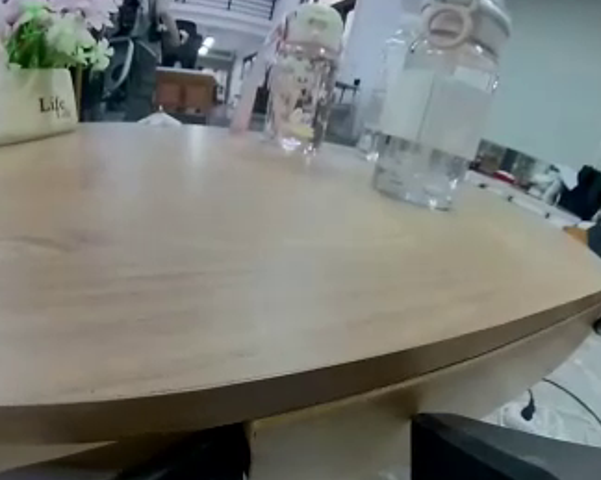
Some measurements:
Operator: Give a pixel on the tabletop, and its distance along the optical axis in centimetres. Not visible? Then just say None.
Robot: (149,254), 8cm
